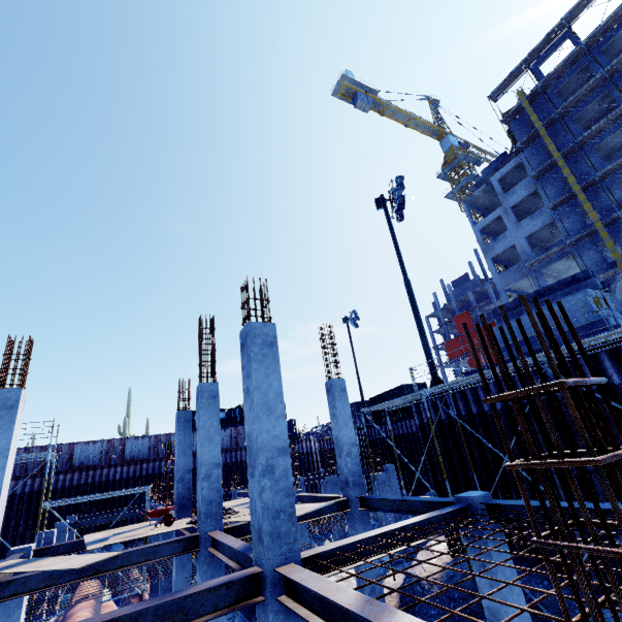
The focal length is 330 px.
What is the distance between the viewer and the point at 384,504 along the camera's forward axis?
1029cm

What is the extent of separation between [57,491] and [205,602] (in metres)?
30.0

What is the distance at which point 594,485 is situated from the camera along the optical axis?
29.9 feet

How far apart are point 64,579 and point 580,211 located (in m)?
43.7

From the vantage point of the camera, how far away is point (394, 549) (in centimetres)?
569

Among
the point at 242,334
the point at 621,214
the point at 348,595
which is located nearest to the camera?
the point at 348,595

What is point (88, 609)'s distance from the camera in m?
11.8

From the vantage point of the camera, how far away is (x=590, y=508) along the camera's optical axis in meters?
5.69

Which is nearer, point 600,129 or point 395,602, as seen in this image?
point 395,602

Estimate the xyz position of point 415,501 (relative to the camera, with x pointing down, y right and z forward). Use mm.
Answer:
(5376, 2925, 9236)

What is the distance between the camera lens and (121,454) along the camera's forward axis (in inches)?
1217

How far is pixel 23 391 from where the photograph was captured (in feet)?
28.1

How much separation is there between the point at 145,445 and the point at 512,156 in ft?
173

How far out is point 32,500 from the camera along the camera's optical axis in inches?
991

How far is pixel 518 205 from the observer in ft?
121

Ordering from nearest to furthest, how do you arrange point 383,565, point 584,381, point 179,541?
point 584,381, point 383,565, point 179,541

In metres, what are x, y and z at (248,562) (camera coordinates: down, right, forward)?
(4.95, -1.24, 6.45)

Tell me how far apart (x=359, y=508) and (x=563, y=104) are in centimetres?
3884

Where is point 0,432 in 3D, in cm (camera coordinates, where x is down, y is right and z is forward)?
(295, -749, 796)

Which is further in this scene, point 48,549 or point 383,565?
point 48,549

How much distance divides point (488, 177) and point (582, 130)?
436 inches

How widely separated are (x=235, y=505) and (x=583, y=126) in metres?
44.8

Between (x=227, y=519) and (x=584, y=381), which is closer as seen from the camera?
(x=584, y=381)
